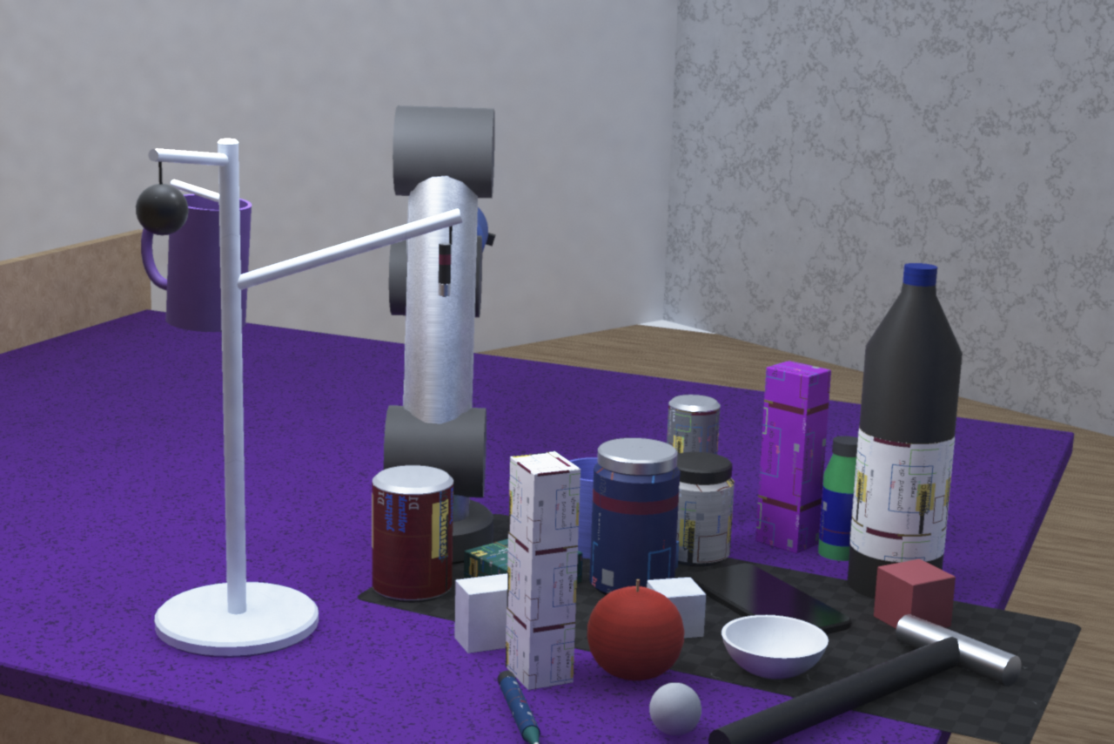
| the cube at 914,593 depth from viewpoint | 4.8 ft. |
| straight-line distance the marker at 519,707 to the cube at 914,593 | 1.3 ft. |
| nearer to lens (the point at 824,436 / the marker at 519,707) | The marker at 519,707. |
